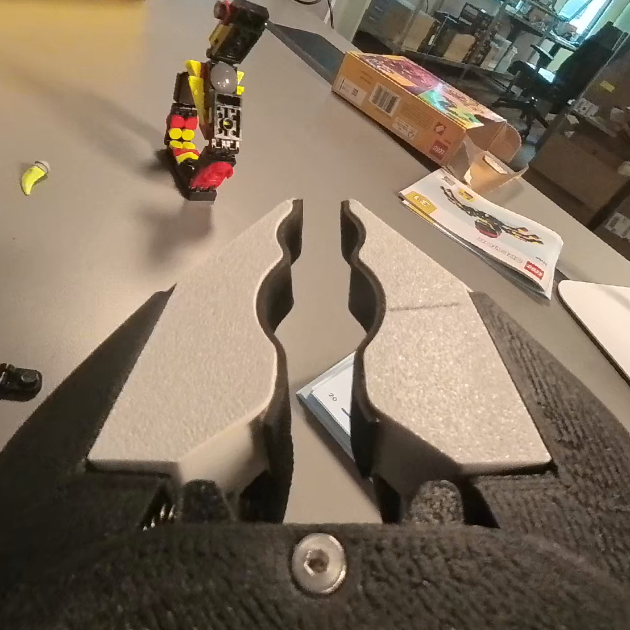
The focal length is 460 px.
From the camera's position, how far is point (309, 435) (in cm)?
19.5

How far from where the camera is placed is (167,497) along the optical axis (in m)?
0.067

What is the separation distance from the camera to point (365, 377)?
0.079 metres

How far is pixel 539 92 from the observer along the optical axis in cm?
365.8

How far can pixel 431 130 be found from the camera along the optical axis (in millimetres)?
430

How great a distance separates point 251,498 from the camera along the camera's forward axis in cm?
16.9

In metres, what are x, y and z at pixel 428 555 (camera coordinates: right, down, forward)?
(0.013, 0.026, 0.055)

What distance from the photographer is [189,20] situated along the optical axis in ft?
1.481

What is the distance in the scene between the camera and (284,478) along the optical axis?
17.9 cm

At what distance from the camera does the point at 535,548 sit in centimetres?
5.6
